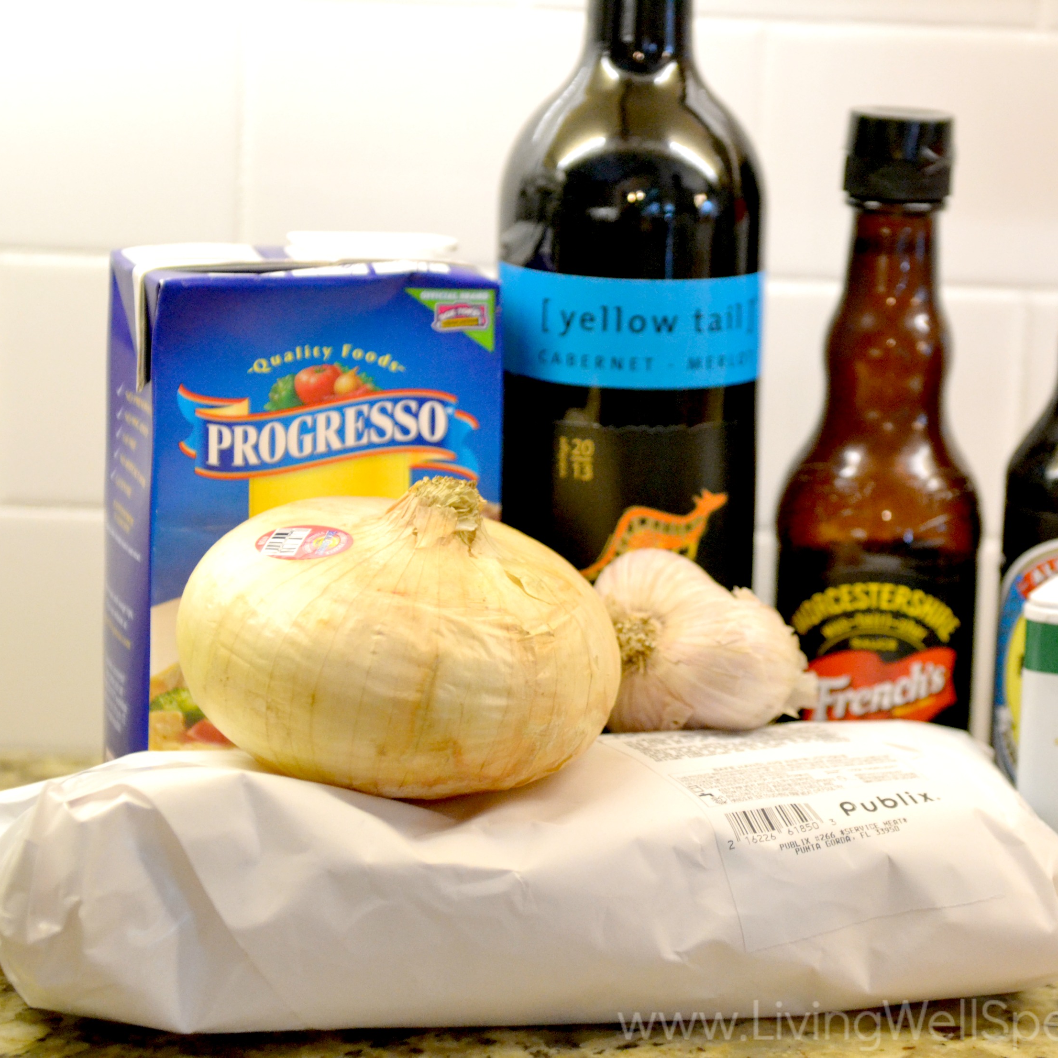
Straight-line distance, the progresso broth carton seen at (272,419) to the worcestershire sauce bottle seen at (887,459): 18.6 centimeters.
Seen from the camera, of the worcestershire sauce bottle seen at (887,459) and the surface at (37,616) the further one is the surface at (37,616).
Depth comparison of the surface at (723,529) and the white onion: the farther is the surface at (723,529).
Looking through the camera, the progresso broth carton seen at (272,419) is about 64.1 centimeters away.
From the lens, the black bottle cap seen at (899,156) is about 68.5 centimeters away.
